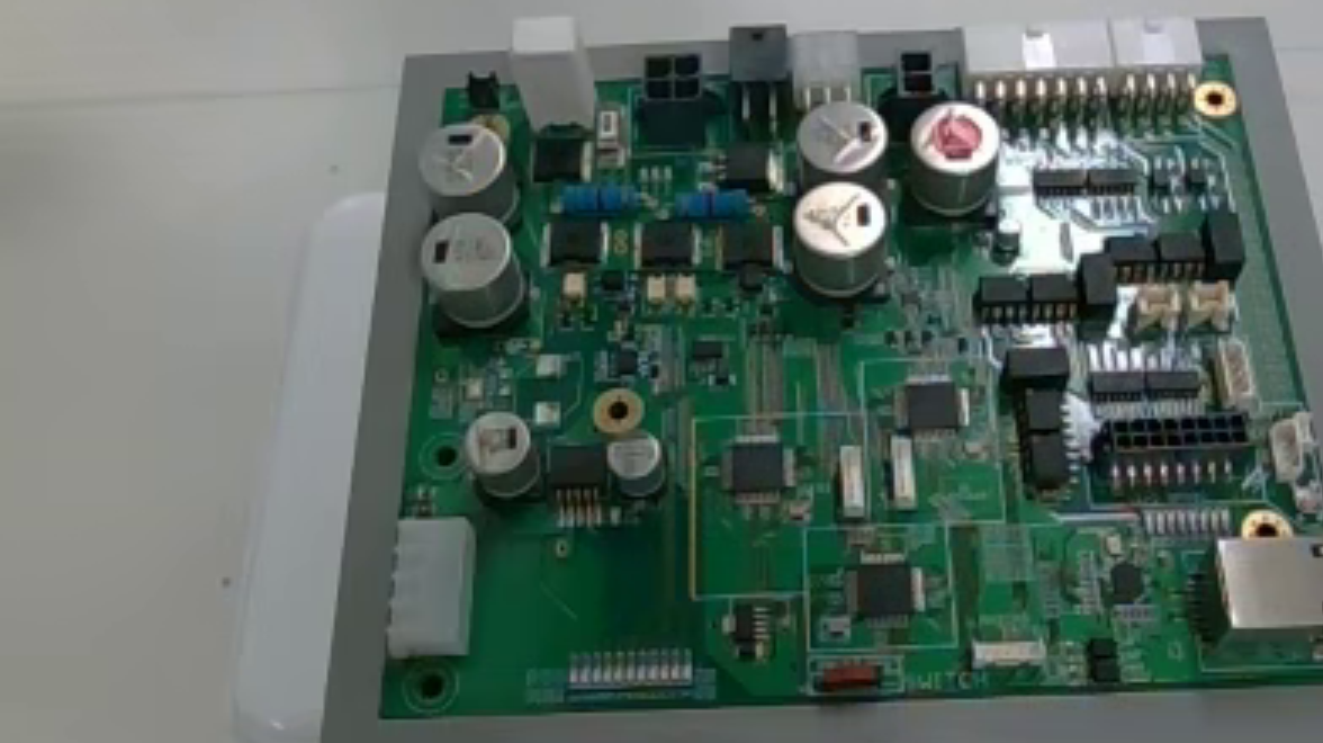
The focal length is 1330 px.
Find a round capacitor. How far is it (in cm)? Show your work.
Location: (953, 157)
Opposite edges: (955, 103), (955, 214)
Size in the image = 214 − 103 = 111 px
Physical size ≈ 2.2 cm
Depth = focal length × physical size / size in the image = 1330 × 2.2 / 111 = 26.4 cm
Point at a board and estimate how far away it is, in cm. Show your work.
Location: (892, 488)
Opposite edges: (414, 393), (1297, 358)
Size in the image = √((1297 − 414)² + (393 − 358)²) = 884 px
Physical size ≈ 16.9 cm
Depth = focal length × physical size / size in the image = 1330 × 16.9 / 884 = 25.4 cm
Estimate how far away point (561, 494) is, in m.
0.246
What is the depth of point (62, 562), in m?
0.400
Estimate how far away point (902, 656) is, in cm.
23.2
